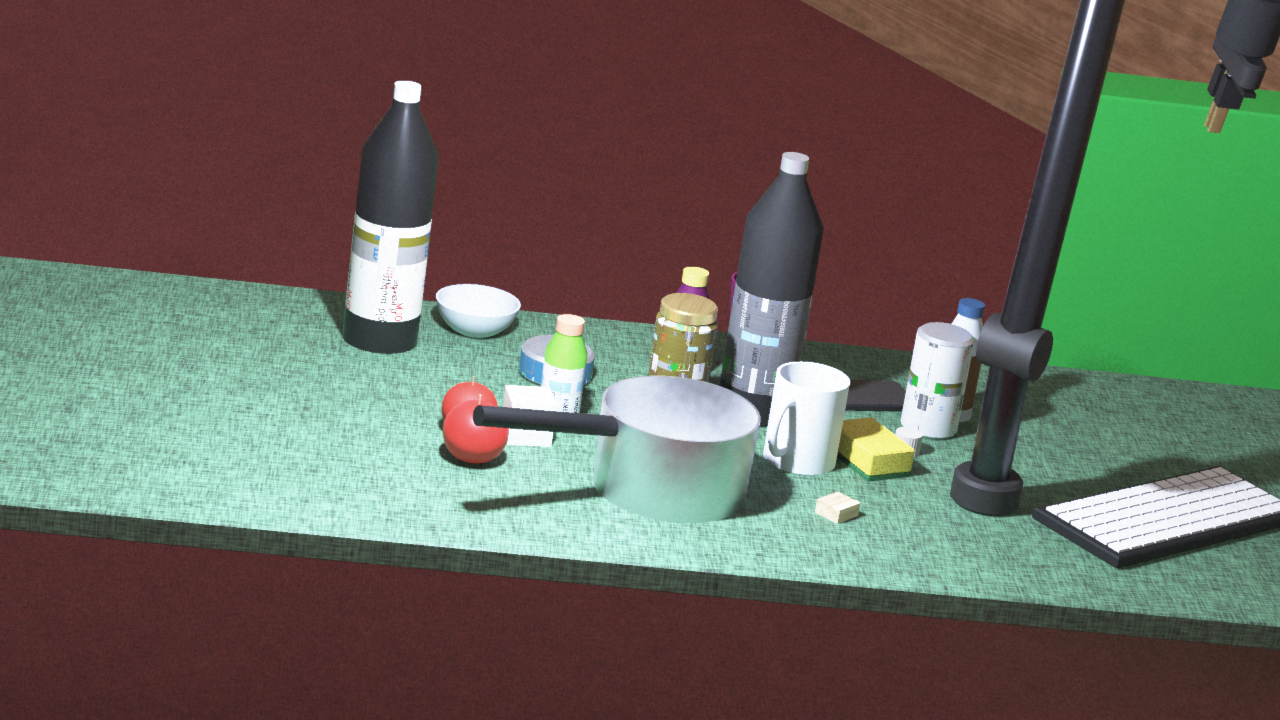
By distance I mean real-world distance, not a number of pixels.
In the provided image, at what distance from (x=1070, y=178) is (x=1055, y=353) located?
1.303m

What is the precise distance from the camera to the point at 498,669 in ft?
13.507

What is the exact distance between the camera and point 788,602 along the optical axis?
10.064 ft

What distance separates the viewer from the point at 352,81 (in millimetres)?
6437

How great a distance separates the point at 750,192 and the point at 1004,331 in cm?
293.3

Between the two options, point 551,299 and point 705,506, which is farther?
point 551,299

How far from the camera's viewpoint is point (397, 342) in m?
3.453

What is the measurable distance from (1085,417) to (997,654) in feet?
2.875

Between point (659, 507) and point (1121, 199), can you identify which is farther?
point (1121, 199)

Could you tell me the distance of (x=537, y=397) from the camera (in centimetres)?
327.2

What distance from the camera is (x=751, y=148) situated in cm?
638.4

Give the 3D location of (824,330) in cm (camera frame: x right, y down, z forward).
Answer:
(33.6, -5.4, 546.2)

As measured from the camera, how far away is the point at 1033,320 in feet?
10.491

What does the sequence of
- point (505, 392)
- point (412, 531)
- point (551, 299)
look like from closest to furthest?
point (412, 531)
point (505, 392)
point (551, 299)

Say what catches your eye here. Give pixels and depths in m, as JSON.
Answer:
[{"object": "block", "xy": [837, 507], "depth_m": 3.194}, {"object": "sponge", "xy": [874, 450], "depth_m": 3.302}]

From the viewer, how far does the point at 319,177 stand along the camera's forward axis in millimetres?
5850

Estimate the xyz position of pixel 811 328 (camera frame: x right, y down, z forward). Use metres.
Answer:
(0.313, -0.057, 5.462)

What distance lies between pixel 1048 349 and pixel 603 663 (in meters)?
1.152
